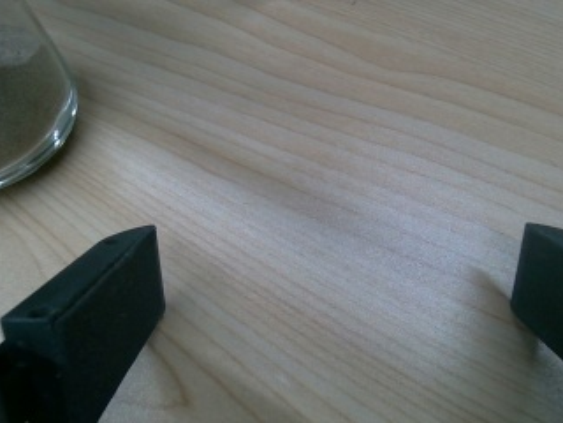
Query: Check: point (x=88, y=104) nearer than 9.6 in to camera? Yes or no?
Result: yes
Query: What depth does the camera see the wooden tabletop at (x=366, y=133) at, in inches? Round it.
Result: 5 in
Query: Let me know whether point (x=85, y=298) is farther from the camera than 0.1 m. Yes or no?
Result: no
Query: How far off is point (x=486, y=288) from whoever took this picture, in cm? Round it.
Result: 10 cm
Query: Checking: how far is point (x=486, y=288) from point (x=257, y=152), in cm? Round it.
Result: 8 cm
